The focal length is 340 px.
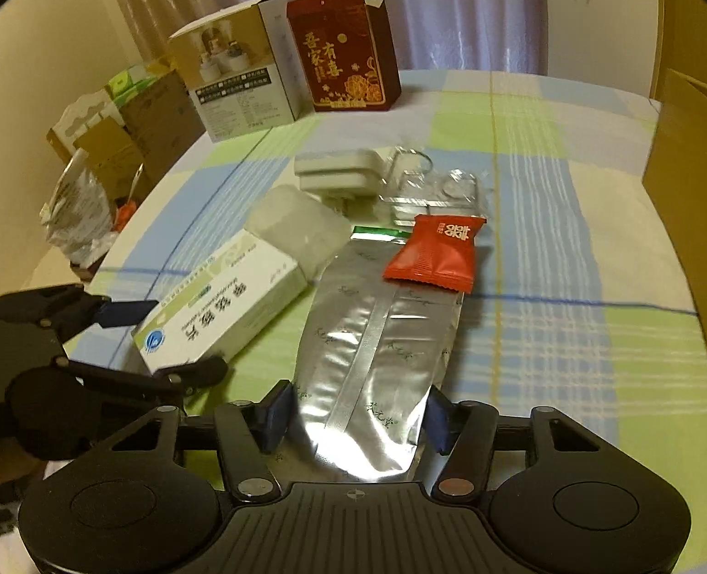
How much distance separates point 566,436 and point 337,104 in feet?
1.418

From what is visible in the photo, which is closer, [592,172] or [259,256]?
[259,256]

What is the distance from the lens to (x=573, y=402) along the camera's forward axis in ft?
0.480

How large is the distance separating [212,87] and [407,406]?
0.441 metres

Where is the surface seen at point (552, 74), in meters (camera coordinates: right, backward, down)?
(0.702, -0.900, -0.773)

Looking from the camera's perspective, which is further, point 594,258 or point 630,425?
point 594,258

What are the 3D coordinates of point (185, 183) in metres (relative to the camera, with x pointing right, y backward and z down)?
(-0.210, -0.380, -0.133)

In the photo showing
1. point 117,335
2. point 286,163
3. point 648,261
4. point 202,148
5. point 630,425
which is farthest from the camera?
point 202,148

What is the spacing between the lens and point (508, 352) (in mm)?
174

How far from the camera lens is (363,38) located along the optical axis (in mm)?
308

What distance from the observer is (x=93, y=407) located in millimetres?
106

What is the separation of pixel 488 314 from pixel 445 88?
367 mm

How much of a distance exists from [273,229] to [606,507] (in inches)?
9.67

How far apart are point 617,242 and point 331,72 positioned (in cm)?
35.6

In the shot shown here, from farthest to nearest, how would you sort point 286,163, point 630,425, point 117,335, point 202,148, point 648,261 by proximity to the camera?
point 202,148 → point 286,163 → point 117,335 → point 648,261 → point 630,425

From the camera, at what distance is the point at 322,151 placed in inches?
13.64

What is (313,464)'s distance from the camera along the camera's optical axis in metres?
0.110

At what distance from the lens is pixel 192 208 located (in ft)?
1.100

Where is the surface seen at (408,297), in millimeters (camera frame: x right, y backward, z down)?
(24, -145, 5)

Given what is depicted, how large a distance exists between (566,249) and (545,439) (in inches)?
7.27

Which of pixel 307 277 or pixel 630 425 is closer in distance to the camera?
pixel 630 425

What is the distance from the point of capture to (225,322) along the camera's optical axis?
0.654ft

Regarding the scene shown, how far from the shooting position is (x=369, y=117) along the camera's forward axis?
14.91 inches
